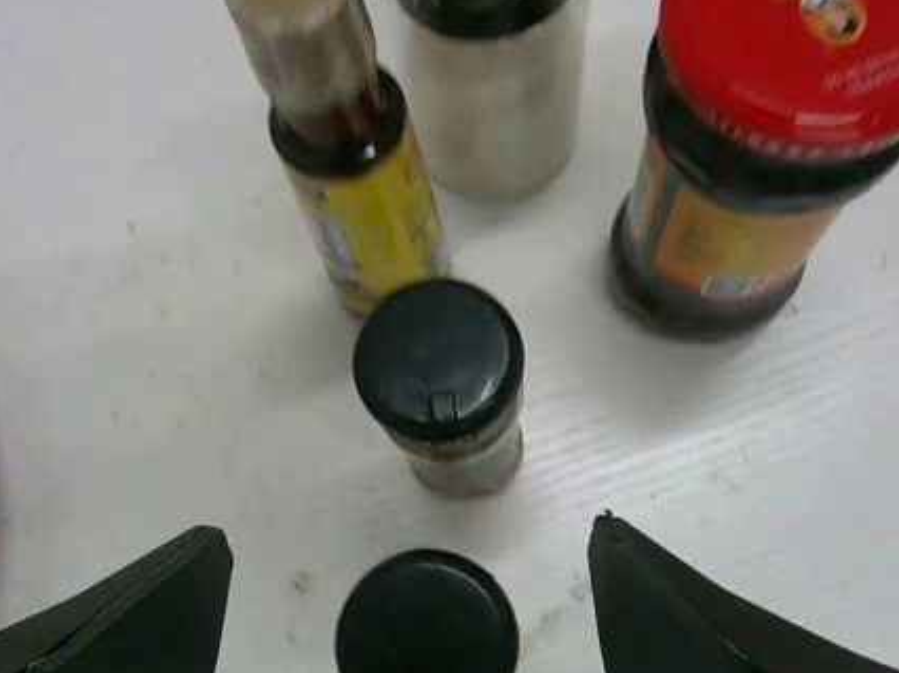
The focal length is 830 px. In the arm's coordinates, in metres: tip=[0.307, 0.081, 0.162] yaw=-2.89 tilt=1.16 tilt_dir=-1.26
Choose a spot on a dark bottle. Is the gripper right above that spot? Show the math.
Dark bottle: pixel (342, 138)
Going straight down, the gripper lands at: (434, 568)
Gap right in the picture: about -0.020 m
Gap up in the picture: about 0.104 m
Picture right, in the arm's axes = (cos(yaw), sin(yaw)) = (cos(-2.89), sin(-2.89)) = (-0.969, -0.249)
Picture up, in the arm's axes = (-sin(yaw), cos(yaw)) = (0.249, -0.969)
Move = gap right * picture right + gap up * picture up = -0.020 * (-0.969, -0.249) + 0.104 * (0.249, -0.969) = (0.045, -0.096) m
New position = tip + move = (0.307, 0.081) + (0.045, -0.096) = (0.352, -0.015) m
Length of the move = sqrt(0.045^2 + (-0.096)^2) = 0.106 m
Lined up (within 0.02 m)? 0.106 >= 0.02, so no
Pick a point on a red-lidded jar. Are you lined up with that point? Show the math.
Red-lidded jar: pixel (813, 39)
Going straight down, the gripper lands at: (434, 568)
Gap right in the picture: about 0.086 m
Gap up in the picture: about 0.104 m
Picture right, in the arm's axes = (cos(yaw), sin(yaw)) = (cos(-2.89), sin(-2.89)) = (-0.969, -0.249)
Picture up, in the arm's axes = (-sin(yaw), cos(yaw)) = (0.249, -0.969)
Move = gap right * picture right + gap up * picture up = 0.086 * (-0.969, -0.249) + 0.104 * (0.249, -0.969) = (-0.057, -0.122) m
New position = tip + move = (0.307, 0.081) + (-0.057, -0.122) = (0.250, -0.041) m
Length of the move = sqrt((-0.057)^2 + (-0.122)^2) = 0.135 m
Lined up (within 0.02 m)? 0.135 >= 0.02, so no
